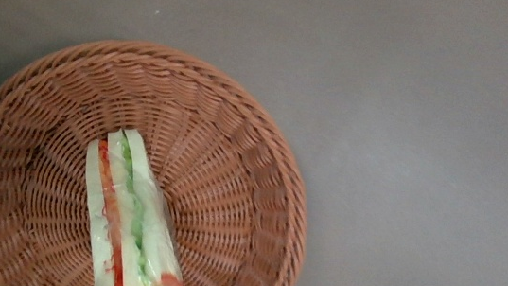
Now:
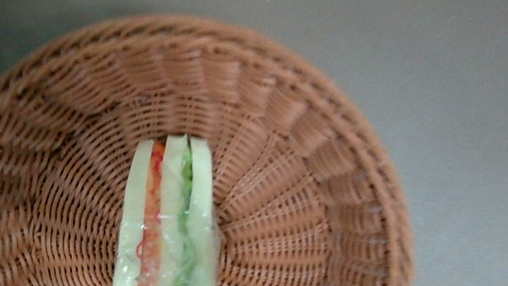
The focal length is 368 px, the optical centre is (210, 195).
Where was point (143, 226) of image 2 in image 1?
[103, 196]
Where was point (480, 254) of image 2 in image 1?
[364, 162]
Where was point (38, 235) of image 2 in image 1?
[32, 232]
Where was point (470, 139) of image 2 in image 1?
[331, 79]
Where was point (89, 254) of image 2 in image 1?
[74, 236]
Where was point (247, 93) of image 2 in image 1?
[156, 84]
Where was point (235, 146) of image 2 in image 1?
[159, 126]
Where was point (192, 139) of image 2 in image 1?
[126, 130]
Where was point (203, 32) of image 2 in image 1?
[109, 50]
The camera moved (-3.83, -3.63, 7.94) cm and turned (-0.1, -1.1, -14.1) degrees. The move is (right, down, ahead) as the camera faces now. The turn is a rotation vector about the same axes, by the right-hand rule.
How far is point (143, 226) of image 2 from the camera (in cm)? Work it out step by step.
Same point in image 1: (103, 196)
Lens distortion: small
Without the rotation = (103, 196) rotated by (0.1, 1.1, 14.1) degrees = (114, 170)
Disparity in y = 170 - 226 = -56 px
Pixels from centre = 170 - 195 = -25 px
Depth = (focal length · move down - pixels from centre · move ahead) / disparity = (368 · (-3.63) - (-25) · 7.94) / (-56) = (-1335.84 - (-198.5)) / (-56) = -1137.34 / (-56) = 20.3 cm
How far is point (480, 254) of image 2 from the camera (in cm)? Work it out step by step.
Same point in image 1: (364, 162)
Lens distortion: small
Without the rotation = (364, 162) rotated by (0.1, 1.1, 14.1) degrees = (376, 201)
Disparity in x = 376 - 480 = -104 px
Pixels from centre = 376 - 210 = 166 px
Depth = (focal length · move right - pixels from centre · move ahead) / disparity = (368 · (-3.83) - 166 · 7.94) / (-104) = (-1409.44 - 1318.04) / (-104) = -2727.48 / (-104) = 26.2 cm
